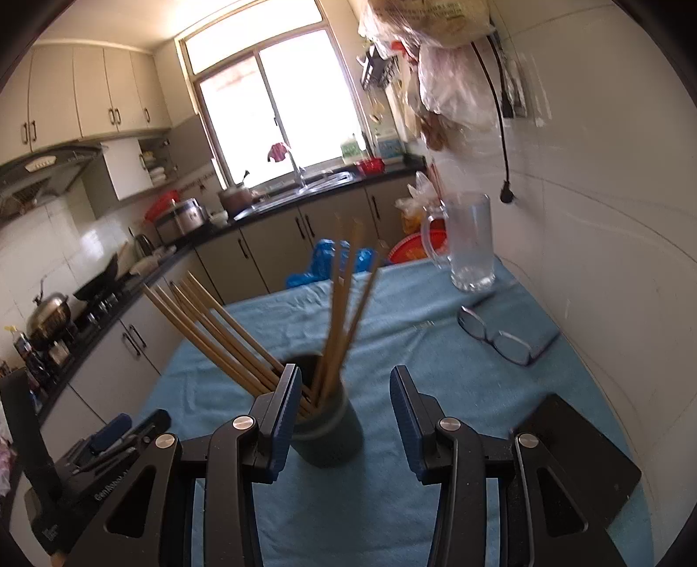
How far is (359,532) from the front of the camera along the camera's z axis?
0.162m

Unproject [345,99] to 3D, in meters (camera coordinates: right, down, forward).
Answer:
(-0.016, -1.327, 1.610)

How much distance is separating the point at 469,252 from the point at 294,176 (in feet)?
5.768

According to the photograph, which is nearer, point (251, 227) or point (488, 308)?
point (488, 308)

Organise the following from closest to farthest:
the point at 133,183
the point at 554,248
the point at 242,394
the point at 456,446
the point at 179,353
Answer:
the point at 456,446
the point at 242,394
the point at 554,248
the point at 179,353
the point at 133,183

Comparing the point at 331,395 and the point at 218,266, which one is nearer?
the point at 331,395

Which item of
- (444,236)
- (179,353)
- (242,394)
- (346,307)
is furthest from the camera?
(444,236)

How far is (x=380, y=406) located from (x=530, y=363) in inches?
7.59

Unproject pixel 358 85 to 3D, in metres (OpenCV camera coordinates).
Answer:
(0.071, -1.366, 1.491)

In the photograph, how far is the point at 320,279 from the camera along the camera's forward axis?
3.083ft

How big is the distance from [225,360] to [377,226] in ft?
4.305

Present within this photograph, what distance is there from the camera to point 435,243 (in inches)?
35.68

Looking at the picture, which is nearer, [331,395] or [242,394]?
[331,395]

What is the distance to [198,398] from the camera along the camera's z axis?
0.363 meters

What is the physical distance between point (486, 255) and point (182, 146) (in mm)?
2210

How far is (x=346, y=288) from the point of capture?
19.7cm

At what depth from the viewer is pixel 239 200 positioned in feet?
5.569

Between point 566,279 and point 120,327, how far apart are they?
146.4 cm

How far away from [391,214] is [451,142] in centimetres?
61.8

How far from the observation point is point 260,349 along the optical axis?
0.764ft

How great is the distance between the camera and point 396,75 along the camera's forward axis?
1033mm

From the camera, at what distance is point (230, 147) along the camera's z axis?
1763 millimetres

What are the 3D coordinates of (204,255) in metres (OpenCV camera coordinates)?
(-0.895, -0.185, 1.512)
